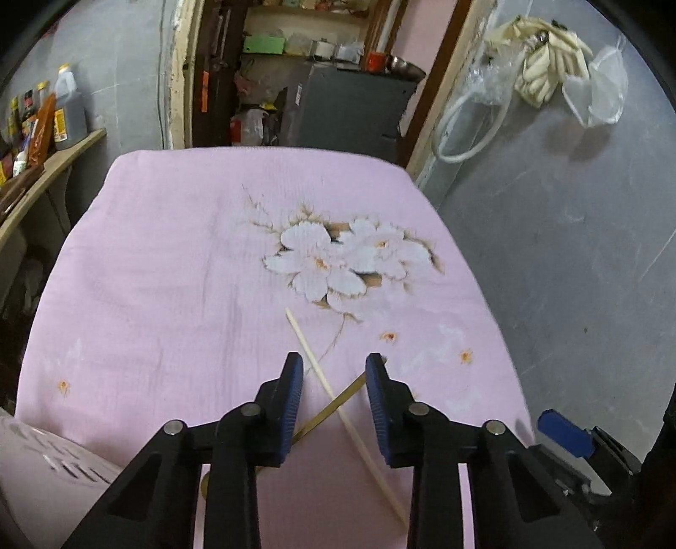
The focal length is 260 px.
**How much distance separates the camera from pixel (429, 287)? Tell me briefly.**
The estimated depth of pixel (429, 287) from the camera is 24.7 centimetres.

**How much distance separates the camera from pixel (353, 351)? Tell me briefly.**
The estimated depth of pixel (353, 351) from the camera is 18.5 centimetres.

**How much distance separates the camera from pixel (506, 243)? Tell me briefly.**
The estimated depth of pixel (506, 243) from the camera is 54.8 centimetres.

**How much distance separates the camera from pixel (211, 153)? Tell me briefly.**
The estimated depth of pixel (211, 153) from the camera is 30.9 centimetres.

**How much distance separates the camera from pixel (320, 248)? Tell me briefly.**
The estimated depth of pixel (320, 248) from the camera is 24.9 centimetres.

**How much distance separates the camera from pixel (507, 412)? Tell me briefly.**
The estimated depth of pixel (507, 412) from the camera is 17.6 centimetres.

